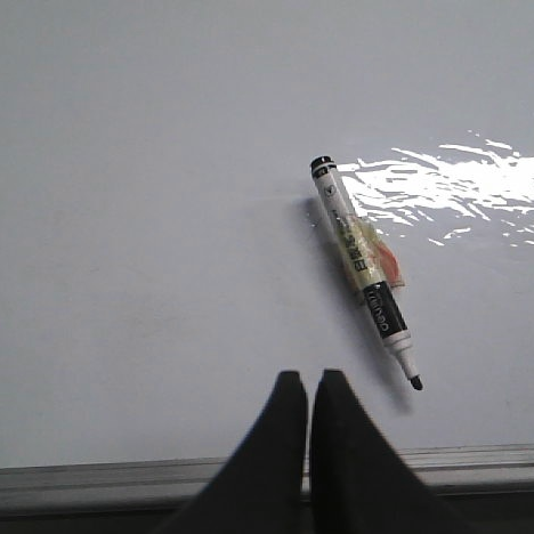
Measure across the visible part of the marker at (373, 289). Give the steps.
Physical size ≈ 13.3 cm
Endpoints: (315, 158), (417, 389)
Apparent size = √((417 − 315)² + (389 − 158)²) = 253 px
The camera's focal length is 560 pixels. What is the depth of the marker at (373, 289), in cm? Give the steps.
Distance = focal length × physical size / apparent size = 560 × 13.3 / 253 = 29.4 cm
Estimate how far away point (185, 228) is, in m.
0.324
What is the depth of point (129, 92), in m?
0.358
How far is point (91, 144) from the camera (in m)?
0.343
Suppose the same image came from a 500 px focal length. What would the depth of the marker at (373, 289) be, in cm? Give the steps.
Distance = focal length × physical size / apparent size = 500 × 13.3 / 253 = 26.3 cm
